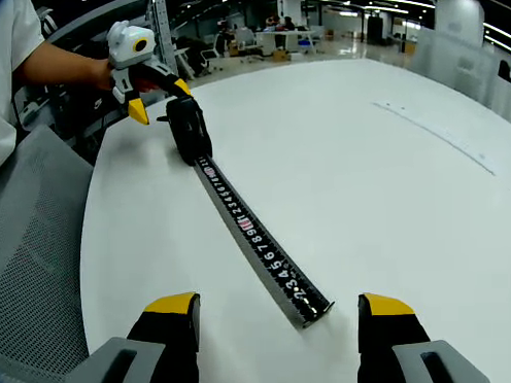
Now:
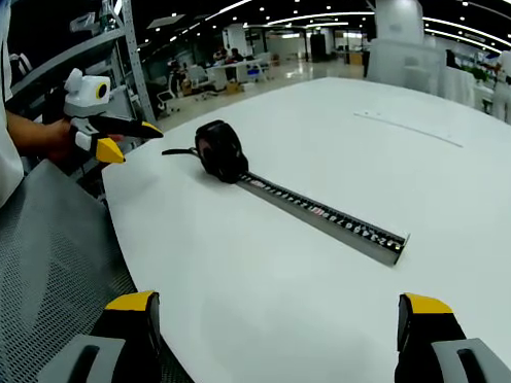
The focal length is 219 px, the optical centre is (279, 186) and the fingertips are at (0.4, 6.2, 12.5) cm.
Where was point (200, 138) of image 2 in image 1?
[169, 112]
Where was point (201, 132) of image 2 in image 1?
[170, 106]
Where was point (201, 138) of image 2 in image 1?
[169, 112]
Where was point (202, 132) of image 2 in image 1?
[170, 106]
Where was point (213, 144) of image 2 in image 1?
[174, 121]
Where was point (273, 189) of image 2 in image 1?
[219, 183]
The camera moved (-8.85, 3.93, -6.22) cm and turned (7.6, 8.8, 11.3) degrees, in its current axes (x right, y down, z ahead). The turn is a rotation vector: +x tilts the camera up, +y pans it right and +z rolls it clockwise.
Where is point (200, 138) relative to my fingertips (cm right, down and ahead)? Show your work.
Match in image 1: (169, 112)
Lens distortion: too large to triangulate
Depth by eye ≈ 31.8 cm
Right of the camera ≈ -12.4 cm
Down from the camera ≈ -7.5 cm
Offset = (right, down, depth) − fingertips = (-12.4, -7.5, 31.8) − (0.4, 6.2, 12.5) = (-12.8, -13.7, 19.3) cm
Would the fingertips close on that exact spot? no
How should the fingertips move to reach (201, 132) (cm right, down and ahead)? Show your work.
Match in image 1: (170, 106)
Lens distortion: too large to triangulate
Depth by eye ≈ 30.9 cm
Right of the camera ≈ -11.9 cm
Down from the camera ≈ -8.3 cm
Offset = (right, down, depth) − fingertips = (-11.9, -8.3, 30.9) − (0.4, 6.2, 12.5) = (-12.3, -14.5, 18.4) cm
Would the fingertips close on that exact spot? no
